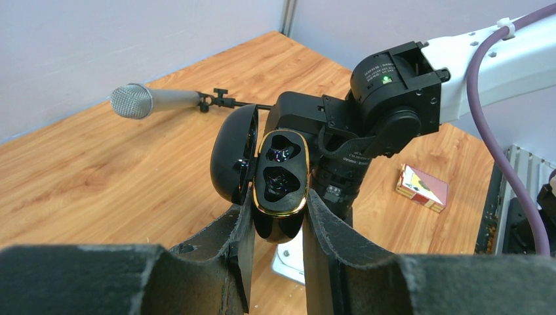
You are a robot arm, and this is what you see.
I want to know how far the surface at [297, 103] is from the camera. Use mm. 265 millimetres.
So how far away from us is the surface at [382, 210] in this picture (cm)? 50 centimetres.
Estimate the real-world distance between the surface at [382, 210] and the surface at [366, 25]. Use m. 0.54 metres.
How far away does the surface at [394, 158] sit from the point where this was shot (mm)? 602 millimetres.
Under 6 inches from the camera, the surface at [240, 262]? Yep.
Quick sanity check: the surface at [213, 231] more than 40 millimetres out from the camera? Yep.
